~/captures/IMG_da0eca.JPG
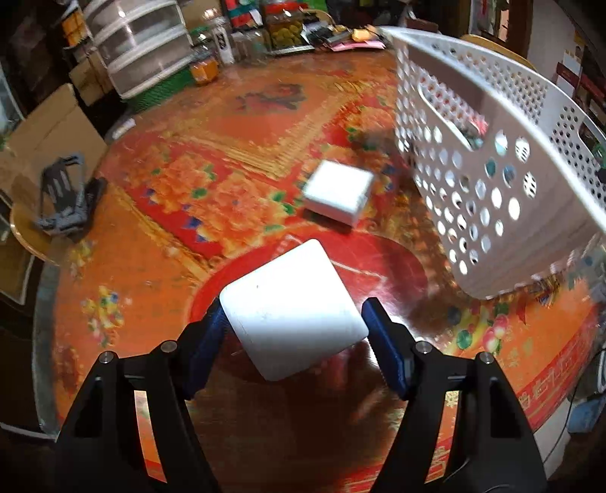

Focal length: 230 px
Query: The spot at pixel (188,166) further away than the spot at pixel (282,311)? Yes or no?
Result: yes
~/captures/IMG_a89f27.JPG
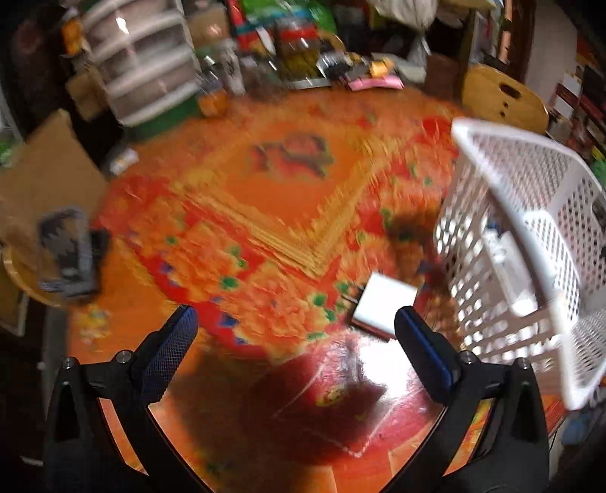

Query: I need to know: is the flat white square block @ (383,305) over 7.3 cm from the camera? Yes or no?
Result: yes
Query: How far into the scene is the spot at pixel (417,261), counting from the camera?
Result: around 21.5 cm
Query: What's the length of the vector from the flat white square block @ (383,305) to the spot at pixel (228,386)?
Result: around 14.8 cm
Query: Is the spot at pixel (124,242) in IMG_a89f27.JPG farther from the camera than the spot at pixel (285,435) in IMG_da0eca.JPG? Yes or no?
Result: yes
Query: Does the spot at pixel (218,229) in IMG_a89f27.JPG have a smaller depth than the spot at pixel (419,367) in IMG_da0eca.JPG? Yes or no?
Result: no
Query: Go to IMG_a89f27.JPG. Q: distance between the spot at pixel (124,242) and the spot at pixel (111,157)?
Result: around 36.8 cm
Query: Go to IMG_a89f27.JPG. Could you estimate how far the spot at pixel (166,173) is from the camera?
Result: around 34.5 cm
